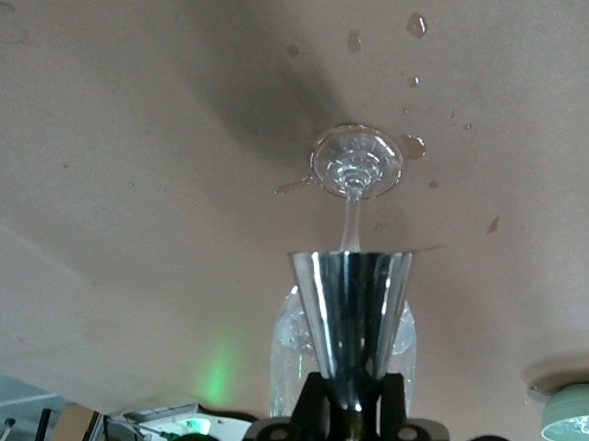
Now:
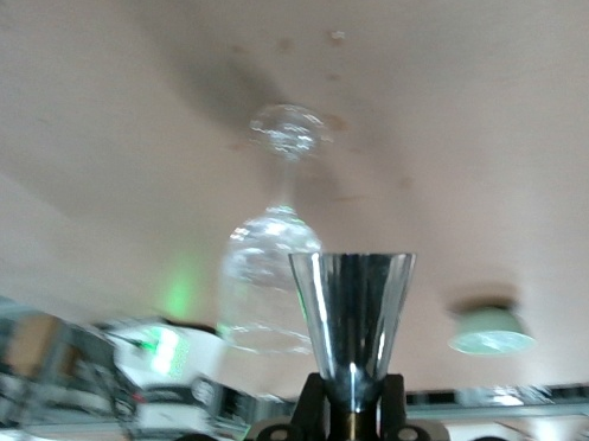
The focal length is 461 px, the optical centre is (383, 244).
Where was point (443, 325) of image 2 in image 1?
[529, 408]
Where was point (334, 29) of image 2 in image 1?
[418, 11]
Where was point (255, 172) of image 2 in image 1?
[310, 219]
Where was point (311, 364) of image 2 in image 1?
out of view
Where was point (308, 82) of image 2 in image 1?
[381, 91]
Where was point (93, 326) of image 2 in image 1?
[124, 417]
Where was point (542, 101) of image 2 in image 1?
out of view
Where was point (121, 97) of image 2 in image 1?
[154, 129]
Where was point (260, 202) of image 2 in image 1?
hidden
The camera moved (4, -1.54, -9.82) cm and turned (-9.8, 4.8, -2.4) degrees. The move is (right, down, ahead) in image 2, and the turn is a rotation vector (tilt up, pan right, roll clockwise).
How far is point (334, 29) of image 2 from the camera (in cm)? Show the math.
In image 1: (418, 11)
Lens distortion: small
Corrected for the turn = (418, 11) rotated by (9.8, -4.8, 2.4) degrees = (393, -96)
Disparity in y = -96 - 29 = -125 px
Pixels from centre = -96 - 244 = -340 px
Depth = (focal length · move down - pixels from centre · move ahead) / disparity = (461 · (-1.54) - (-340) · (-9.82)) / (-125) = (-709.94 - 3338.8) / (-125) = -4048.74 / (-125) = 32.4 cm
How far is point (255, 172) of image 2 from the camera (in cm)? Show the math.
In image 1: (310, 219)
Lens distortion: small
Corrected for the turn = (310, 219) rotated by (9.8, -4.8, 2.4) degrees = (270, 133)
Disparity in y = 133 - 172 = -39 px
Pixels from centre = 133 - 244 = -111 px
Depth = (focal length · move down - pixels from centre · move ahead) / disparity = (461 · (-1.54) - (-111) · (-9.82)) / (-39) = (-709.94 - 1090.02) / (-39) = -1799.96 / (-39) = 46.2 cm
